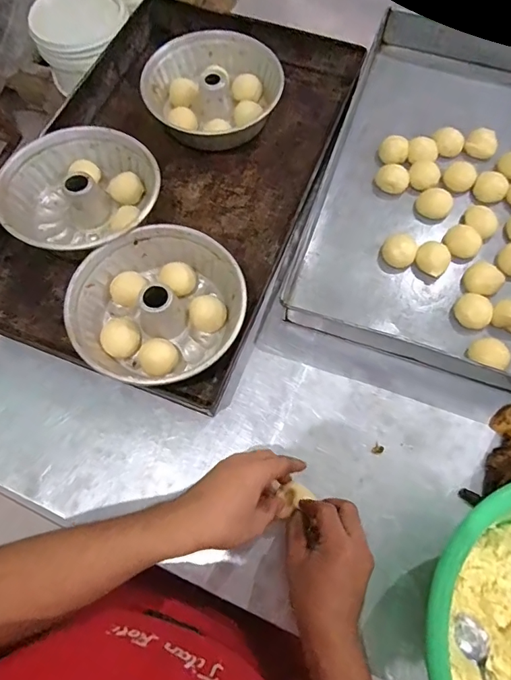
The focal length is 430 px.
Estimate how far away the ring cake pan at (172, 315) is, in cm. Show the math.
Opposite edges: (63, 305), (247, 305)
Real size ~ 24.2 cm
Size in the image = 247 - 63 = 184 px
Distance = focal length * real size / size in the image = 430 * 24.2 / 184 = 56.6 cm
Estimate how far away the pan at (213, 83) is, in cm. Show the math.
Opposite edges: (139, 90), (283, 90)
Real size ~ 23.7 cm
Size in the image = 283 - 139 = 144 px
Distance = focal length * real size / size in the image = 430 * 23.7 / 144 = 70.8 cm
